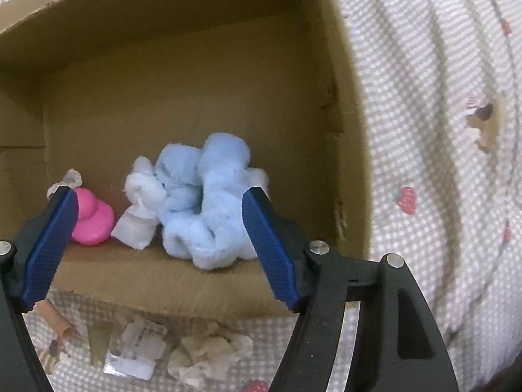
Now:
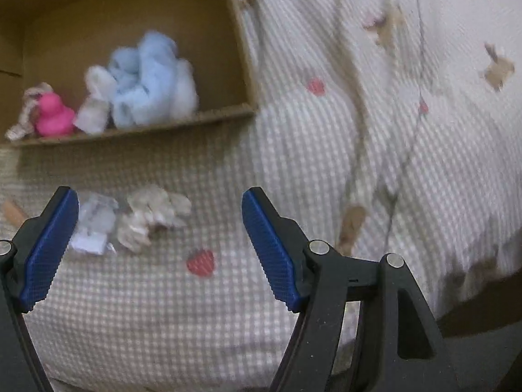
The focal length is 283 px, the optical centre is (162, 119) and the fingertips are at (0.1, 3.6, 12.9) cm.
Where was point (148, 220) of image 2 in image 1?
[205, 374]
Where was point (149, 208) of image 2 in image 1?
[207, 360]
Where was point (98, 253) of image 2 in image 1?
[145, 379]
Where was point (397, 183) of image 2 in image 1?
[461, 321]
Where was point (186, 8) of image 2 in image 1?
[259, 81]
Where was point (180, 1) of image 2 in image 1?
[252, 70]
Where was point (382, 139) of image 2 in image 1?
[465, 284]
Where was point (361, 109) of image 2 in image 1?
[452, 240]
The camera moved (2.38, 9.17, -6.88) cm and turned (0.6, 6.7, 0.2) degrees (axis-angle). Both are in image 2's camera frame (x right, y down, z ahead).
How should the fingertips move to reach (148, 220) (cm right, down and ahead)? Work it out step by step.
Match in image 1: (205, 374)
Lens distortion: too large to triangulate
Depth ≈ 19.3 cm
Right of the camera ≈ -1.0 cm
Down from the camera ≈ 7.2 cm
Offset = (right, down, depth) - fingertips = (-1.0, 7.2, 19.3) - (0.1, 3.6, 12.9) = (-1.1, 3.6, 6.4) cm
Between the fingers? no
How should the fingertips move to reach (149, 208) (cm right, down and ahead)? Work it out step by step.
Match in image 1: (207, 360)
Lens distortion: too large to triangulate
Depth ≈ 20.3 cm
Right of the camera ≈ -0.9 cm
Down from the camera ≈ 6.7 cm
Offset = (right, down, depth) - fingertips = (-0.9, 6.7, 20.3) - (0.1, 3.6, 12.9) = (-1.0, 3.1, 7.4) cm
Between the fingers? no
